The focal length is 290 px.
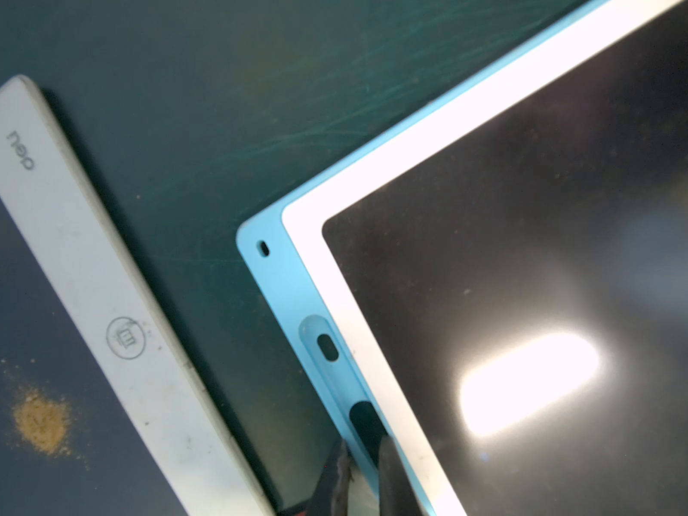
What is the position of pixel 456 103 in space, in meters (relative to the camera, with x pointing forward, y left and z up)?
(0.080, -0.031, 0.039)

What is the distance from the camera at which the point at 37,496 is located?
0.110m

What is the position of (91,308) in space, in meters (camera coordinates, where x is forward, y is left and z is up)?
(0.099, 0.082, -0.016)

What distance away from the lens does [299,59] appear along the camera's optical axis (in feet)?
0.288

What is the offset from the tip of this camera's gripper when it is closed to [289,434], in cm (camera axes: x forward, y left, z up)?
(0.5, 2.5, 0.1)

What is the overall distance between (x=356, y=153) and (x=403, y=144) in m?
0.014

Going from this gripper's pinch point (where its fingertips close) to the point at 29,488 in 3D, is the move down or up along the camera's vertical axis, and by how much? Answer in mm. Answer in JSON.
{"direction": "down", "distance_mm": 24}

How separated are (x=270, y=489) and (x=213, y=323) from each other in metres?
0.058

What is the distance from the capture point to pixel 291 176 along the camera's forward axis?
90 mm

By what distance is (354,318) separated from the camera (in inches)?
3.50

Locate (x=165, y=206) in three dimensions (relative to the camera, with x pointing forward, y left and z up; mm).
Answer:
(96, 56, 15)

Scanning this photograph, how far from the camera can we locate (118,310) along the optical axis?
9.8 cm

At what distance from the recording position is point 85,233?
3.83 inches

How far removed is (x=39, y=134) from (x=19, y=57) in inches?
0.89

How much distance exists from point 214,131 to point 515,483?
14.2cm

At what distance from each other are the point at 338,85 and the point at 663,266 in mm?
106

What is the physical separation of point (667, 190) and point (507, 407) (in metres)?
0.073

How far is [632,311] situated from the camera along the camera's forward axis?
0.256 ft

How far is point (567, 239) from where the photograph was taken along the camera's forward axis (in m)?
0.079

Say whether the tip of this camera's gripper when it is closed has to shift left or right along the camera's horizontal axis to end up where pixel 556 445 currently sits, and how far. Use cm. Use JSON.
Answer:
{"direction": "right", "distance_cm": 6.1}

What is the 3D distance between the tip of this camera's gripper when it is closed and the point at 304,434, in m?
0.020

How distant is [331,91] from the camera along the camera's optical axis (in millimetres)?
87

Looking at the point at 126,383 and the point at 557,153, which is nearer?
the point at 557,153

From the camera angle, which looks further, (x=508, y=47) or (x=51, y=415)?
(x=51, y=415)
